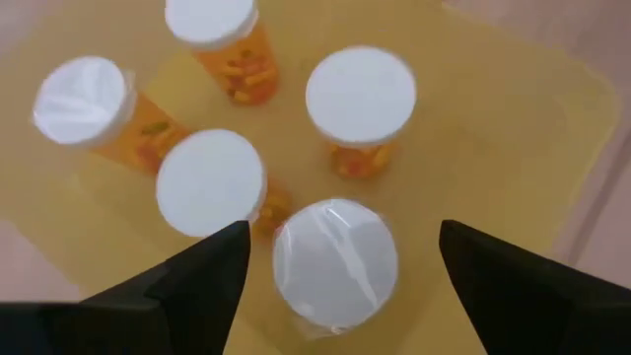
(1) Find how much deeper the point at (374, 179) is than the point at (73, 322) in this image. In millimetres, please. Roughly is fine.
Solution: 153 millimeters
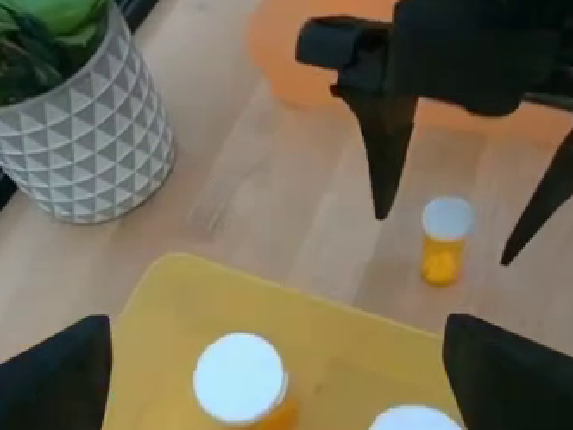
(2) Find how much deeper the point at (473, 232) is than the point at (28, 373) in this image. In millimetres, please. Roughly is fine.
Solution: 298 millimeters
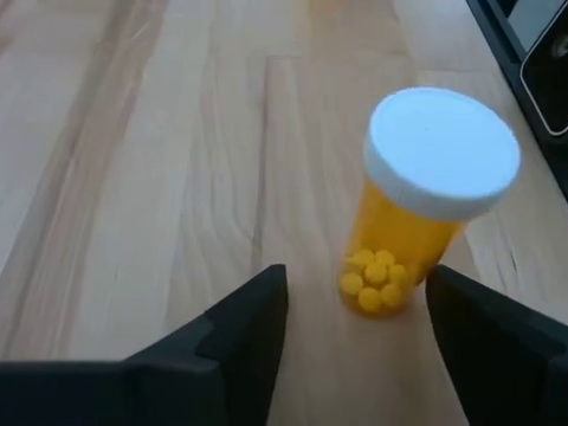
(3) Find how much deeper the point at (213, 288) is than the point at (231, 311) in this image. In millimetres, please. Roughly is fine.
Solution: 35 millimeters
